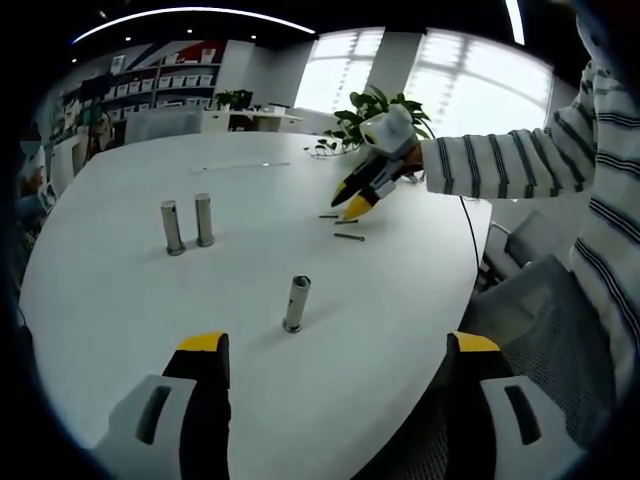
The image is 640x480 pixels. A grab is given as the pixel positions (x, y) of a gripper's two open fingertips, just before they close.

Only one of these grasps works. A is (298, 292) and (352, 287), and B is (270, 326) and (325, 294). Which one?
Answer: B

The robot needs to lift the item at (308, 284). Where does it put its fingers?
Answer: [[281, 296], [313, 315]]

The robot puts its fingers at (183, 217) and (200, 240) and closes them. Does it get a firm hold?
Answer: No

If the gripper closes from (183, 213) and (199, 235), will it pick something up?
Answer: No

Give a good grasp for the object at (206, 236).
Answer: [[188, 221], [219, 217]]

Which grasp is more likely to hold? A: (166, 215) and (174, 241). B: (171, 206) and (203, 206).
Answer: A

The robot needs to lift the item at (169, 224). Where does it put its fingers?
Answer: [[156, 231], [186, 223]]

